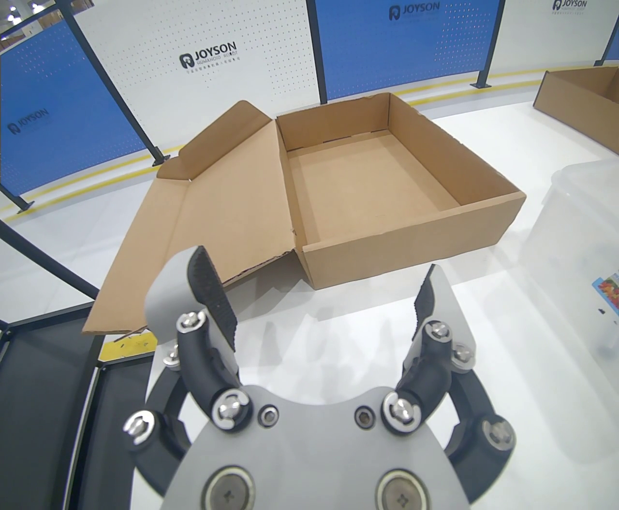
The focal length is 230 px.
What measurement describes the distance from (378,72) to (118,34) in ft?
5.627

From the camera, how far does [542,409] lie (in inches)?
5.88

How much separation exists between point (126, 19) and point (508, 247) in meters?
2.070

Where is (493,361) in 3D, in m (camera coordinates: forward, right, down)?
(0.176, 0.149, 0.084)

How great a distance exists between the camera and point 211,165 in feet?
1.383

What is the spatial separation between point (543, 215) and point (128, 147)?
2210 millimetres

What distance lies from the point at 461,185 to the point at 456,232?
0.099 meters

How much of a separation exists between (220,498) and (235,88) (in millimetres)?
1996

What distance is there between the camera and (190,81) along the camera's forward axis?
146.6cm

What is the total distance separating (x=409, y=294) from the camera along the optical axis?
227mm

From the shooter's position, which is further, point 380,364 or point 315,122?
point 315,122

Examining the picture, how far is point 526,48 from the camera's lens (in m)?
1.583

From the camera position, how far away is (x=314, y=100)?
173.6 centimetres

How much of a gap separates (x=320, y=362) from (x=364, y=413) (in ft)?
0.492

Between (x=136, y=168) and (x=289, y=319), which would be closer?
(x=289, y=319)

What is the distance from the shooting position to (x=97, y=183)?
5.293ft

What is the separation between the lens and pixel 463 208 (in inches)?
7.67

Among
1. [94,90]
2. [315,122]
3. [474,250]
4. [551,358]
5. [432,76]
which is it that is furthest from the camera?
[432,76]

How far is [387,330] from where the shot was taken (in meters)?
0.209

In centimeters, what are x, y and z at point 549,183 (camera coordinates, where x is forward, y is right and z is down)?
(28.5, 32.3, -9.7)

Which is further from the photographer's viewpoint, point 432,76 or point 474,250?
point 432,76

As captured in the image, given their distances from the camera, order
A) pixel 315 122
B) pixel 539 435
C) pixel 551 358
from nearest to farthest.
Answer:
1. pixel 539 435
2. pixel 551 358
3. pixel 315 122

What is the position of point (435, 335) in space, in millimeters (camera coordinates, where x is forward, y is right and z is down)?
(83, 47, 29)
